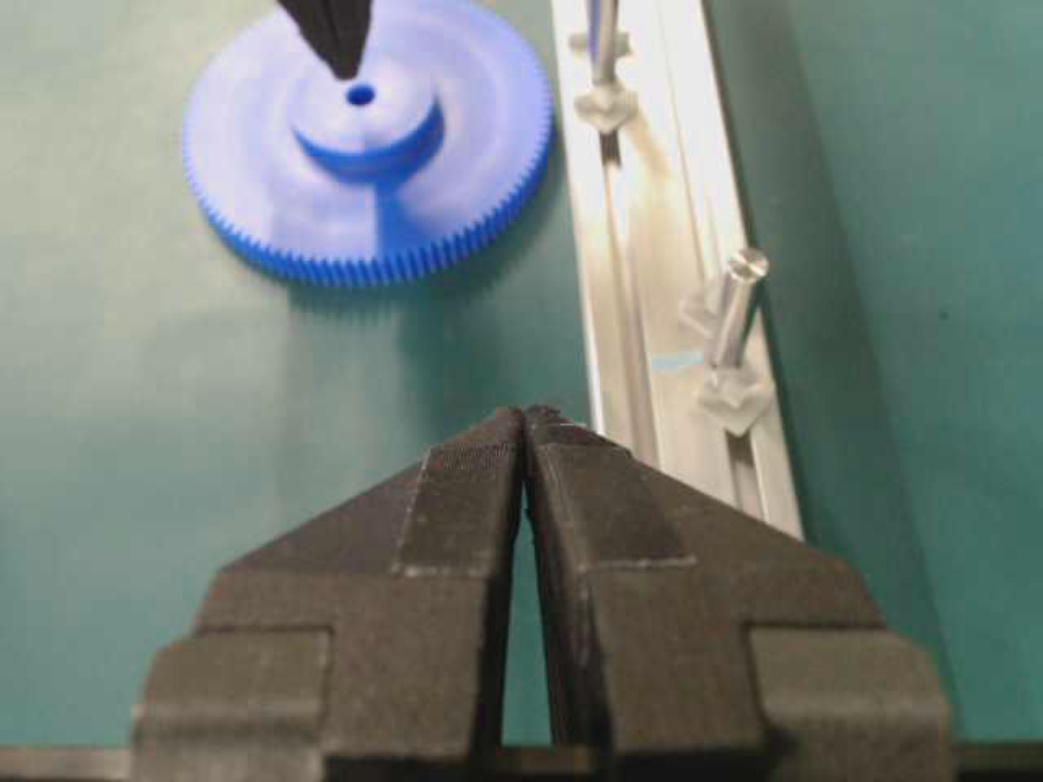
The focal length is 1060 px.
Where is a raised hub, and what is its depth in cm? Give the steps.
Position in the image: (367, 114)
Edge pixels: (183, 142), (546, 142)
Size in the image = 546 - 183 = 363 px
Actual size ~ 14.6 cm
Distance = focal length * actual size / size in the image = 1060 * 14.6 / 363 = 42.6 cm
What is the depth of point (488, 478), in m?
0.122
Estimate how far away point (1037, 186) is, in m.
0.406
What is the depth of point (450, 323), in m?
0.391
